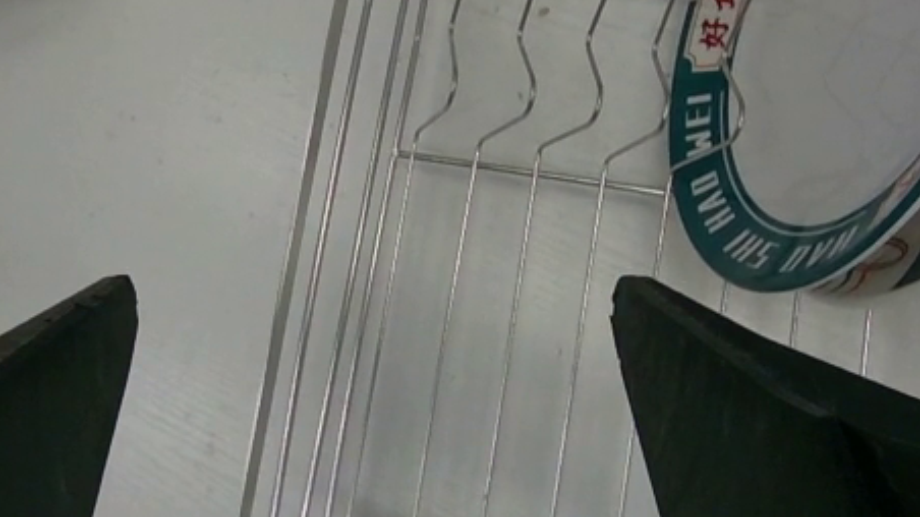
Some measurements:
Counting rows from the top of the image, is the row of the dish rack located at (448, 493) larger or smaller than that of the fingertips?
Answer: larger
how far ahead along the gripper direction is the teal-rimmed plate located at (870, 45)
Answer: approximately 0.129m
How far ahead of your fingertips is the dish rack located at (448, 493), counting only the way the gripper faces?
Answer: approximately 0.058m
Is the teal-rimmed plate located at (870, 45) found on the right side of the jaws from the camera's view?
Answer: yes
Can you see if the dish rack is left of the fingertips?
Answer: no
